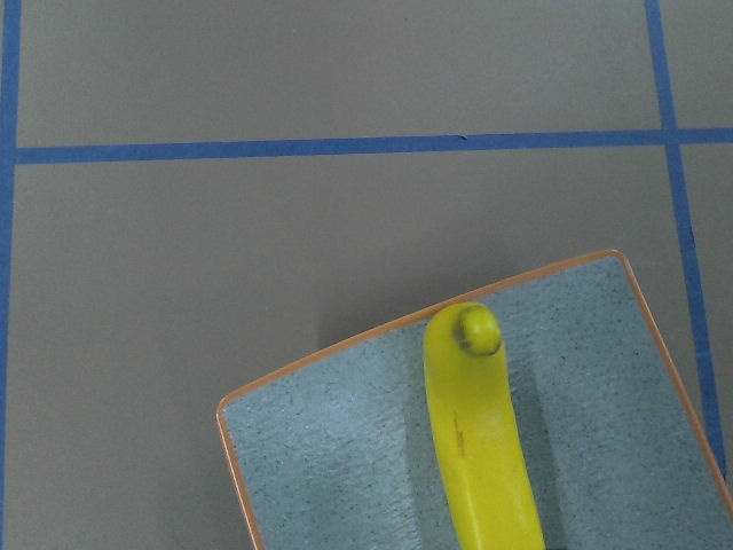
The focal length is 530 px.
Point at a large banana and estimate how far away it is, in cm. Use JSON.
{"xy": [495, 516], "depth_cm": 22.6}
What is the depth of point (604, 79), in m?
0.341
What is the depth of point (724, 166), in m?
0.338
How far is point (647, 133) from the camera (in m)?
0.338
